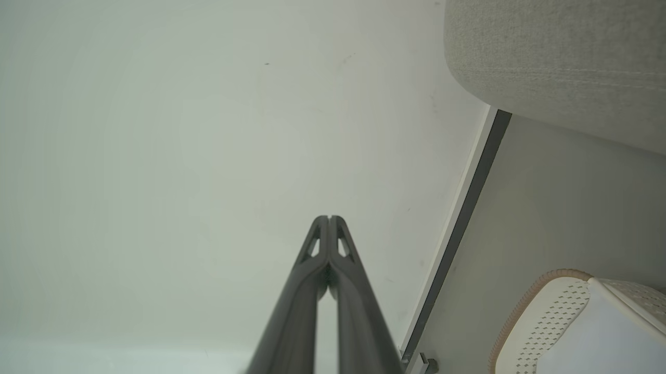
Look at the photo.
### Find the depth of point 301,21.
It's about 500 mm away.

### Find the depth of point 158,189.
It's about 648 mm away.

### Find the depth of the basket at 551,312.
It's about 404 mm away.

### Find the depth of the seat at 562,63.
It's about 172 mm away.

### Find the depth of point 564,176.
It's about 484 mm away.

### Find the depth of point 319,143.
It's about 626 mm away.

